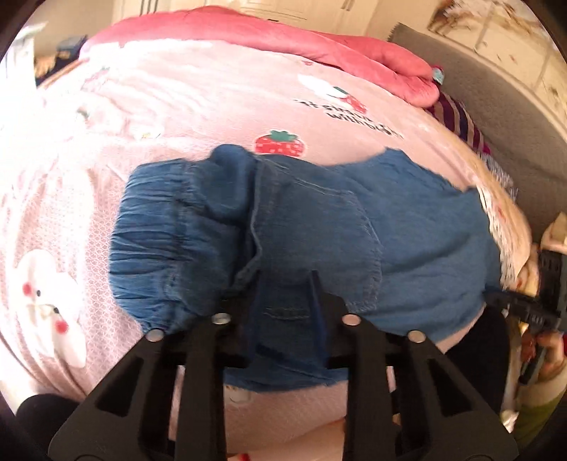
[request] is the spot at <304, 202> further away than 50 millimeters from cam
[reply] Yep.
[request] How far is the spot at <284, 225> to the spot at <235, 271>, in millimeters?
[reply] 40
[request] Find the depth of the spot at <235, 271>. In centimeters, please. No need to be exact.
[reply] 9
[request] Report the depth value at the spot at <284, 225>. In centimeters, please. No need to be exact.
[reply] 12
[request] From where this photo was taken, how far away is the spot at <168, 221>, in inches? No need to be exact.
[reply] 3
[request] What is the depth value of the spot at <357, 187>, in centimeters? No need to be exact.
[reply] 17
